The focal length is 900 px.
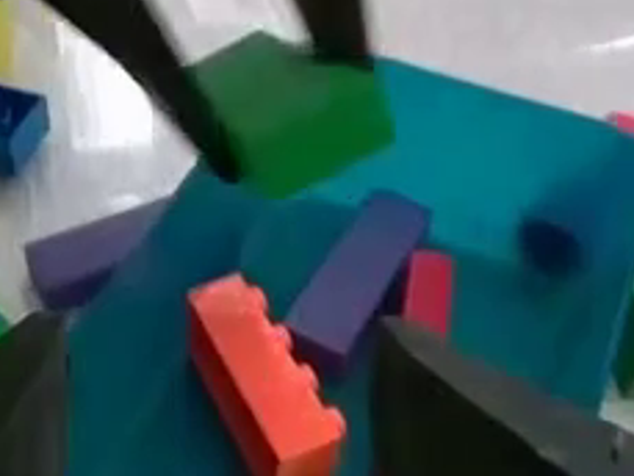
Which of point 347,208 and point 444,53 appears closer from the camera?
point 347,208

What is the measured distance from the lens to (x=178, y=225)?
279 millimetres

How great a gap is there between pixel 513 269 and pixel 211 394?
0.125 meters

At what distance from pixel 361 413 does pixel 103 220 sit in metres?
0.114

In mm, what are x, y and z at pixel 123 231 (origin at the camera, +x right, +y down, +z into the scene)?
(-71, -2, 326)

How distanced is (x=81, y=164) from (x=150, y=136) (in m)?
0.033

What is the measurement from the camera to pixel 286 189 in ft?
0.642

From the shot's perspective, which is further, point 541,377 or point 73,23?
point 541,377

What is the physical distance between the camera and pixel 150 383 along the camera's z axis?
287 mm

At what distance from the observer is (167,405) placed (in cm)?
29.2

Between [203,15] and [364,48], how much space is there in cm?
25.5

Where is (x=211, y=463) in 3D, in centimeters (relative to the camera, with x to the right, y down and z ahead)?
(-3.3, 7.0, 28.3)

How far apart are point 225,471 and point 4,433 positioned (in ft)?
0.717

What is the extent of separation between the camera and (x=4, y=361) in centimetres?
8.6

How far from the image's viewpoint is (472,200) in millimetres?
343

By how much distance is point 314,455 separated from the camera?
10.17 inches

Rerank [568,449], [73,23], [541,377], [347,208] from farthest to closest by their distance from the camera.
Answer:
1. [347,208]
2. [541,377]
3. [73,23]
4. [568,449]

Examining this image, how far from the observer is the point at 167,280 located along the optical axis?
27.9cm

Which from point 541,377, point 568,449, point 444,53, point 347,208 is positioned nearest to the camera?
point 568,449

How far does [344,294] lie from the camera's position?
1.033 feet

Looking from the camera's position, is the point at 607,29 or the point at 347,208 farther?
the point at 607,29

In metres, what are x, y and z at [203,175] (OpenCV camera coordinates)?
(-0.036, -0.020, 0.283)

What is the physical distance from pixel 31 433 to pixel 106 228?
253 millimetres
